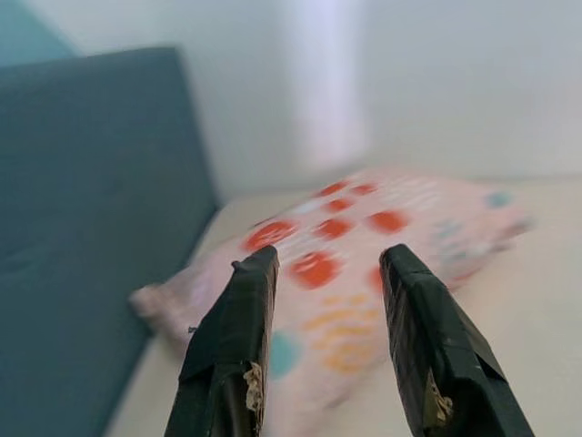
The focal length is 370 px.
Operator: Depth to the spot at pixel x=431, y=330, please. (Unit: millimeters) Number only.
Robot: 70
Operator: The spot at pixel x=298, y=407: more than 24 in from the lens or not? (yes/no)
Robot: No.
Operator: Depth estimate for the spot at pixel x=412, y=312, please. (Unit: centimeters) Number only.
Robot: 7.7
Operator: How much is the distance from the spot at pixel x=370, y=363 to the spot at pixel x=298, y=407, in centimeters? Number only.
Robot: 13.0
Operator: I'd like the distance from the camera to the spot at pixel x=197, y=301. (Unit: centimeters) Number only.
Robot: 57.0
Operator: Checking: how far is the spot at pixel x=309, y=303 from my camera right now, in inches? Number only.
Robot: 19.3
